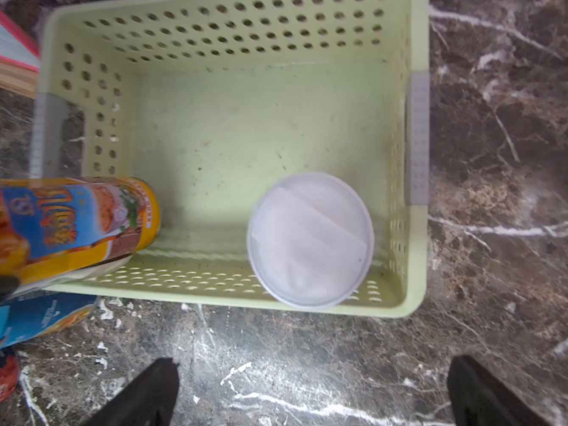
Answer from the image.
(1) Which side of the fingers is the pale green basket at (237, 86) on, and how far over? In cm, please. Reply in plain English.
Solution: The side-to-side move that centers the gripper on the pale green basket is 7.5 centimetres left.
(2) How far ahead of the fingertips, along the gripper's axis, is the pale green basket? In cm, please. Reply in plain English.
Solution: Depth-wise, along the approach, the pale green basket lies in front of the fingers by 24.8 centimetres.
